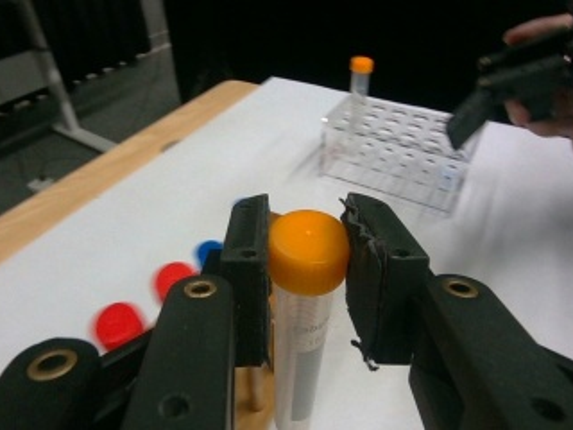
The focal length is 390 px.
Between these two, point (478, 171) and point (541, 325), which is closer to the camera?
point (541, 325)

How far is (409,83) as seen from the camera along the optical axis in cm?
105.8

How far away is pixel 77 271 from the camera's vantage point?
1.149 feet

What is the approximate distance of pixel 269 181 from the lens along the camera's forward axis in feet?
1.506

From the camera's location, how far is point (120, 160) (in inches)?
20.80

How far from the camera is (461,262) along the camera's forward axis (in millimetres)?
365

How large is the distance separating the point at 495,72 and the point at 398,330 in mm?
263

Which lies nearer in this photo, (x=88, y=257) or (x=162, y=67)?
(x=88, y=257)

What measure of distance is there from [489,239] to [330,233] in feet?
1.150

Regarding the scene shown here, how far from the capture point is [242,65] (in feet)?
4.879

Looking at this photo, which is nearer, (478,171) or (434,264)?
(434,264)

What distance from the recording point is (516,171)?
477 mm

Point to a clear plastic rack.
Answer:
(396,149)

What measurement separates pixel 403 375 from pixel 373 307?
23.4 centimetres

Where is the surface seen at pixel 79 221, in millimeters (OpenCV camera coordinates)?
(-220, 7, 402)

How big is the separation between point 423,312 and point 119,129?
198.1cm

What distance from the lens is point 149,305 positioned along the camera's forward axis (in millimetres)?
324

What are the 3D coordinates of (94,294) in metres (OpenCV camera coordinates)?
(-0.168, 0.069, 0.331)
